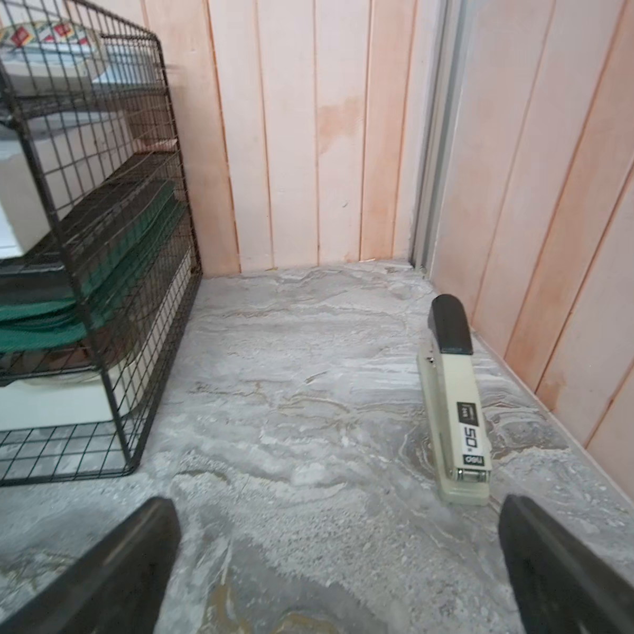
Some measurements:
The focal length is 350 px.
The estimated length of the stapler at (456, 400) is 0.15 metres.
